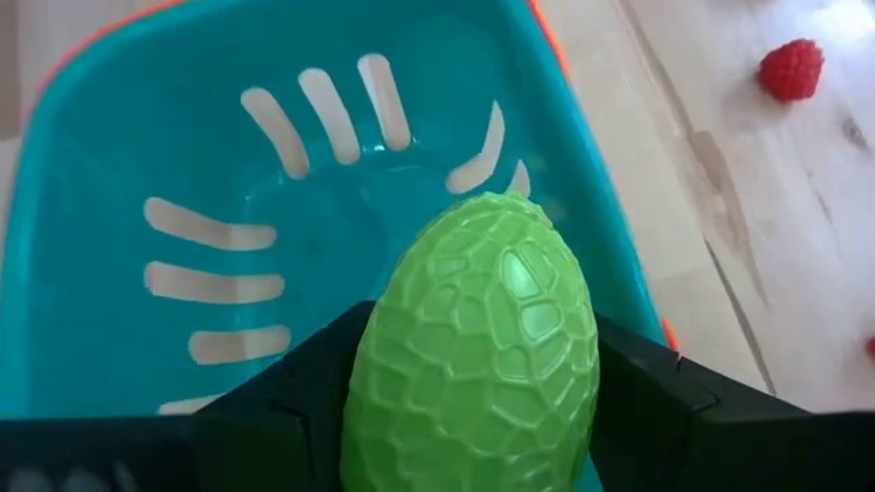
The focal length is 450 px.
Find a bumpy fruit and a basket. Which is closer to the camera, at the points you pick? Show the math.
Bumpy fruit: pixel (470, 357), depth: about 6.9 cm
Basket: pixel (82, 274), depth: about 13.5 cm
Compare the depths: 6.9 < 13.5
Closer to the camera: bumpy fruit
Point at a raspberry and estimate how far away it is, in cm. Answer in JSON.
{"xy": [792, 69], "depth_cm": 20.3}
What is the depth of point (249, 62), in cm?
17.5
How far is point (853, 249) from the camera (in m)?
0.195
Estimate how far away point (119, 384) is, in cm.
13.7
